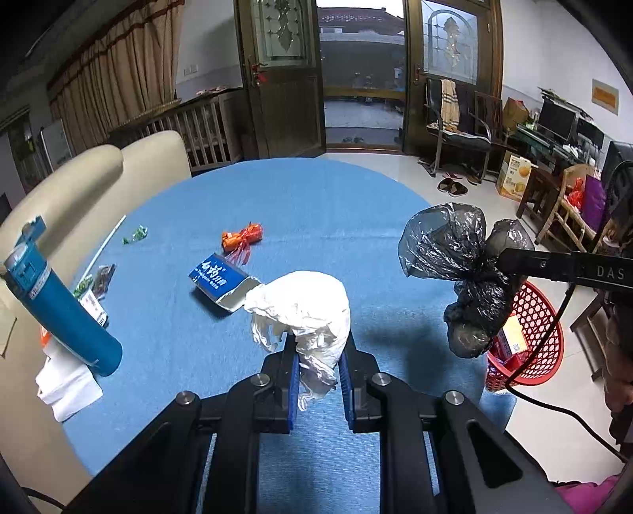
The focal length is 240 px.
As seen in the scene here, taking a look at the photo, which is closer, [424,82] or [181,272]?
[181,272]

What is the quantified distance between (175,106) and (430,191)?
7.602ft

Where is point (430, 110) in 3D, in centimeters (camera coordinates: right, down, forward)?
(106.7, -151.2, 171.6)

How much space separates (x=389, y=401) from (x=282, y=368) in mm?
41

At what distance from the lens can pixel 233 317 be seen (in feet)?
0.980

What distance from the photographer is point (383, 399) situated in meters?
0.069

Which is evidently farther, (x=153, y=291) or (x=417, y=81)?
(x=417, y=81)

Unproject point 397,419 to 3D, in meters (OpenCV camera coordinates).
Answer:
(0.023, 0.042, 0.057)

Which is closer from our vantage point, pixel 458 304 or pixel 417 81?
pixel 458 304

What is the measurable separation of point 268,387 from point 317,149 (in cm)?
262.1

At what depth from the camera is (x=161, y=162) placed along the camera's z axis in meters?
0.750

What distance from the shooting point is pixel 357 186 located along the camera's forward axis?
53.2 centimetres

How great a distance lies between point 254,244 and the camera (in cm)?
40.1

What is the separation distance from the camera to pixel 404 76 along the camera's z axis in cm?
181.9

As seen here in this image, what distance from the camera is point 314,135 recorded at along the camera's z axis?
2189 millimetres

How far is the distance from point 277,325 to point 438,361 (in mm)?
223

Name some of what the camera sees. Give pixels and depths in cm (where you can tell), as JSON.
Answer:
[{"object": "orange wrapper", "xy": [241, 239], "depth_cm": 36.5}, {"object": "blue carton", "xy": [221, 283], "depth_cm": 27.7}, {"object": "teal bottle", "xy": [59, 301]}, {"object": "blue table", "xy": [316, 206], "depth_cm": 47.6}, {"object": "green wrapper", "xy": [136, 234], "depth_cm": 46.1}, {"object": "white straw", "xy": [102, 246]}]

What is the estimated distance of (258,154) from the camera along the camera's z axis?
1803mm
